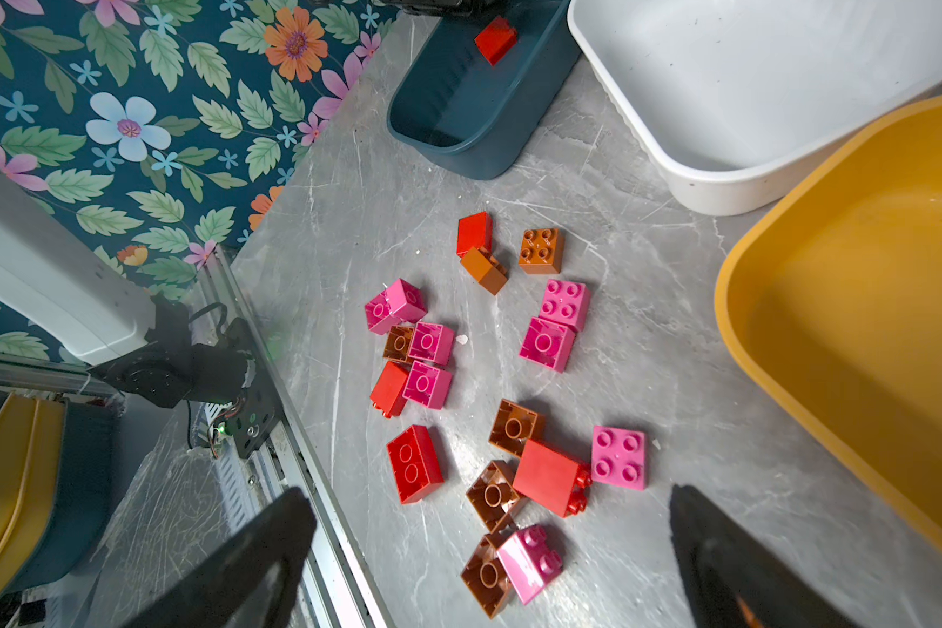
What lateral direction should the gripper take to retreat from the yellow bin at (850, 284)?
Left.

Which way across the photo must the small pink lego at (617, 458) be dragged so that it reaches the red lego at (411, 453)? Answer right or left.
Left.

As pictured, are the gripper fingers to the left or the right of the white container at (742, 75)?
Left.

Determine whether the red lego at (411, 453) is down or up from the yellow bin at (850, 284) in the image.
Down.

Take the yellow bin at (850, 284) as the reference point: in the frame, is the white container at (742, 75) up or down from it?
Up.

